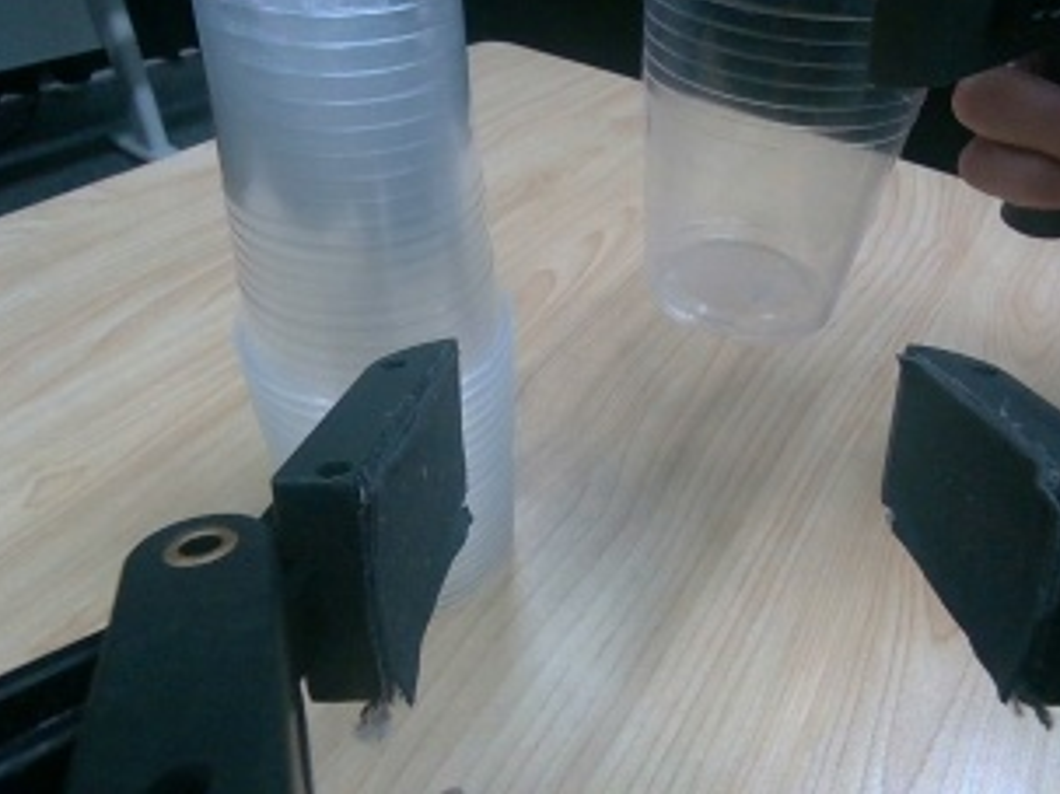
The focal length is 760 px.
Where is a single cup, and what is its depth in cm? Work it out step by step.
Pixel: (760, 166)
Opposite edges: (645, 146), (900, 146)
Size in the image = 900 − 645 = 255 px
Actual size ≈ 5.3 cm
Distance = focal length × actual size / size in the image = 760 × 5.3 / 255 = 15.8 cm
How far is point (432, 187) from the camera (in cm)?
16.2
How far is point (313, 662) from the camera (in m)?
0.07
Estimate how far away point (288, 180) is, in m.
0.15
